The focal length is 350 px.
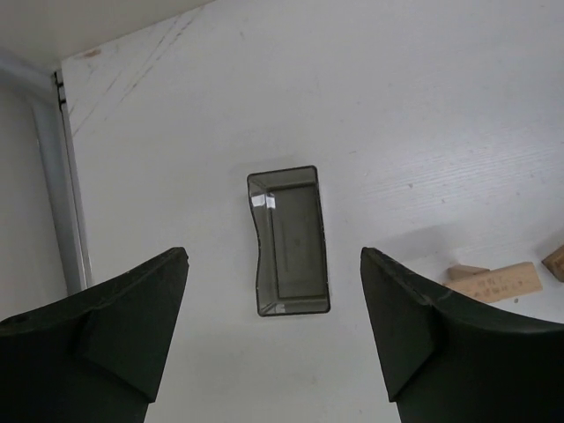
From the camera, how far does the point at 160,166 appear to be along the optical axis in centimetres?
48.5

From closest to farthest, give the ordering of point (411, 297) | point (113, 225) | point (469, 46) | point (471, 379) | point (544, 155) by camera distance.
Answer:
point (471, 379) → point (411, 297) → point (544, 155) → point (469, 46) → point (113, 225)

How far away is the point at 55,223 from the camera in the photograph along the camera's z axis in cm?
57.5

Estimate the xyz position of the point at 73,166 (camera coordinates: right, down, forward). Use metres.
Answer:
(-0.318, -0.074, 0.516)

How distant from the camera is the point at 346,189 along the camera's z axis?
431mm

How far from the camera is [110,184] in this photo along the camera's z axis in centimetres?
49.8

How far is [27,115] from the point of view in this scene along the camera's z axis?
1.935ft

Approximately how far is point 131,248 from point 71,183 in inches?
5.81

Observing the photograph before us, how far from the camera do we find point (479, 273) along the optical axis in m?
0.305

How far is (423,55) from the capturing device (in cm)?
42.6

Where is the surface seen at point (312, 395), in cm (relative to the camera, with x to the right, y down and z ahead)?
(3.4, 21.8, 41.8)

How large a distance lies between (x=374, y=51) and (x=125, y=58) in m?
0.361

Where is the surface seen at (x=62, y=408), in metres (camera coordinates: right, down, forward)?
(-0.046, 0.040, 0.071)

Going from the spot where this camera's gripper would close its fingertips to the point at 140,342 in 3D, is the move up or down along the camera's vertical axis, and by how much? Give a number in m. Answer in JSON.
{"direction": "down", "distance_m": 0.022}

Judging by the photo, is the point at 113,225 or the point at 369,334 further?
the point at 113,225

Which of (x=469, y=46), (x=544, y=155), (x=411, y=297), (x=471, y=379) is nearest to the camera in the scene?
(x=471, y=379)

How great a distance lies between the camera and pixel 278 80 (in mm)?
461

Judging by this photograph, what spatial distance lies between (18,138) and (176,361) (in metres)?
0.445

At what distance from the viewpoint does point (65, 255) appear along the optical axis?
0.565m

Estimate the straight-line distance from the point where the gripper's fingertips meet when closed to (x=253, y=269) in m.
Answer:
0.303

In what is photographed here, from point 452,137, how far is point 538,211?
12.7cm

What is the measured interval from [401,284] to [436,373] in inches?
1.08

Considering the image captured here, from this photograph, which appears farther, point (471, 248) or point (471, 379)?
point (471, 248)

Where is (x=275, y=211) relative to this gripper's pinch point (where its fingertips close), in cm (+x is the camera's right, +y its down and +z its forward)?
(-0.6, -2.3, 29.6)

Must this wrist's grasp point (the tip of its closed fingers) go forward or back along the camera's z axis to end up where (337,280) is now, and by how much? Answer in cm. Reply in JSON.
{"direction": "forward", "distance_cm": 27.5}

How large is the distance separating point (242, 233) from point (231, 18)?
0.998ft
